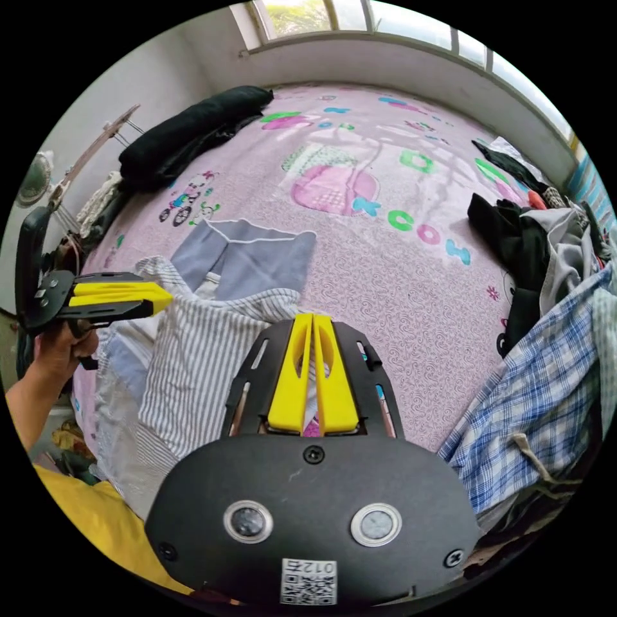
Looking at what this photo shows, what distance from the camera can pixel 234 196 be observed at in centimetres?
27.5

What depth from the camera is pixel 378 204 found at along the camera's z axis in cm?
23.7

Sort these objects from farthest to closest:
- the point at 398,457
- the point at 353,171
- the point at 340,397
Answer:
the point at 353,171 > the point at 340,397 > the point at 398,457

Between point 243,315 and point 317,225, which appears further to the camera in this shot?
point 317,225

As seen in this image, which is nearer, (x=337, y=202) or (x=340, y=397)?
(x=340, y=397)

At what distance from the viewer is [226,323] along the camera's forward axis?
196mm

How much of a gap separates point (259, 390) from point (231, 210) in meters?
0.310

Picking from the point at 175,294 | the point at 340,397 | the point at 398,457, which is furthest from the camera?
the point at 175,294

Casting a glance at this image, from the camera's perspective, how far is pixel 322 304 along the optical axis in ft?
0.674

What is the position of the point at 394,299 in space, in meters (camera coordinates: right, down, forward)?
(0.101, -0.018, 0.201)

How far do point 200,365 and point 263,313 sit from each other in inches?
4.00

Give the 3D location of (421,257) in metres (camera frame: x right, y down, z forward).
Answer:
(0.151, -0.076, 0.209)

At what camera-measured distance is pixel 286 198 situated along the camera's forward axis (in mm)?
255

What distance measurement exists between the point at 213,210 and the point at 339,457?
0.377 metres

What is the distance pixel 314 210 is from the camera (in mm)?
243

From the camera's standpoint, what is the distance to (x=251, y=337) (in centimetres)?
19.4

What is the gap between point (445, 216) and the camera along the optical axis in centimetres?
22.2

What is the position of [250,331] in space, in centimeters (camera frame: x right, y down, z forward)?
(-6.5, 2.0, 19.4)

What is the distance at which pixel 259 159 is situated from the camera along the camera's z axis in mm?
303

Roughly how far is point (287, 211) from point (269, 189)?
0.237 feet

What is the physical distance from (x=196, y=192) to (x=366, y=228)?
0.375 metres

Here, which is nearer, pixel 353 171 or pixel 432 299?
pixel 432 299

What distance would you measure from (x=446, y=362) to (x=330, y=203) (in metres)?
0.270
